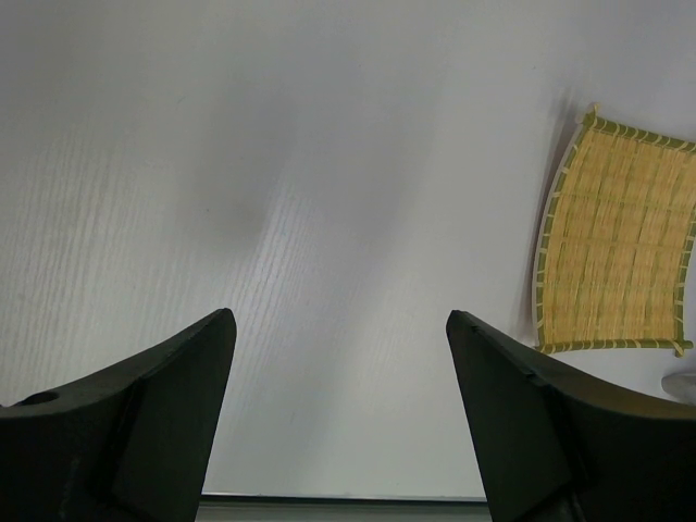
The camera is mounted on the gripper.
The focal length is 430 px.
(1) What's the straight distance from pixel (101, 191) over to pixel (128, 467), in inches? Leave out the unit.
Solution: 8.5
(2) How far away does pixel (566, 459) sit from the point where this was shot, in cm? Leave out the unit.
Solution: 7.1
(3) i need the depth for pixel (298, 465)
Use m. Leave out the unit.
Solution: 0.331
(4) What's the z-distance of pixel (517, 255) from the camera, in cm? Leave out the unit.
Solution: 36.9
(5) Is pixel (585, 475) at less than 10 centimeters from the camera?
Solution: Yep.
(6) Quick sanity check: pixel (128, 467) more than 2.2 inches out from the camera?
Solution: Yep.
